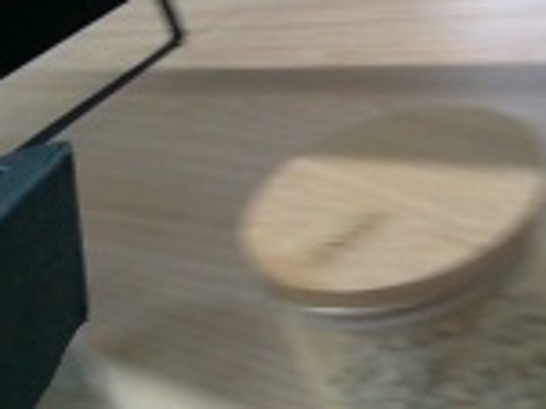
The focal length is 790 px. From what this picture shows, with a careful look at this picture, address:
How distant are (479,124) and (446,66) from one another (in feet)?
0.750

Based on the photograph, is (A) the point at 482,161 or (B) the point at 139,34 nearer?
(A) the point at 482,161

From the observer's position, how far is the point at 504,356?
15.6 centimetres

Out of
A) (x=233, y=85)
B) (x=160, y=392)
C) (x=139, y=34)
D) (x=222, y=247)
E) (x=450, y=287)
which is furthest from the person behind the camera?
(x=139, y=34)

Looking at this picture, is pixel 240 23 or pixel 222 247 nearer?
pixel 222 247

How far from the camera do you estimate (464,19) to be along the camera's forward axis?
1.439 ft

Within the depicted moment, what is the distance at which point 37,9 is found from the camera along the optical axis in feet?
4.820

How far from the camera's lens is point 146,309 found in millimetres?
312

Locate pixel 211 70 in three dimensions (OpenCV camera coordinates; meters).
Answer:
(-0.039, -0.088, 0.511)

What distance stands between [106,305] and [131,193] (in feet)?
0.292

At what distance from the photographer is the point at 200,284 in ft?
1.026

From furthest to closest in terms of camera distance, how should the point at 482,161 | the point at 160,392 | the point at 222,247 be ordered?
1. the point at 222,247
2. the point at 160,392
3. the point at 482,161

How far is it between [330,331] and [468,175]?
4.3 centimetres

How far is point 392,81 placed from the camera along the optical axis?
1.330ft

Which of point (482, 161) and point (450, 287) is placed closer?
point (450, 287)

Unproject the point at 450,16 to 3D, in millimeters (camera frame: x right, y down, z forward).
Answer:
(105, -111, 450)

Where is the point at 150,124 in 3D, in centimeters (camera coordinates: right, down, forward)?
(-7.2, -4.8, 46.9)

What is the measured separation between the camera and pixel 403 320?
0.483 feet

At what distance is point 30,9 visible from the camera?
57.57 inches

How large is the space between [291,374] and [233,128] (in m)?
0.197

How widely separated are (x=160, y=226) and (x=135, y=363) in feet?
0.291

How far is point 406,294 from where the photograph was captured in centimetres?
14.4

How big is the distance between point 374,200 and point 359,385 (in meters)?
0.038
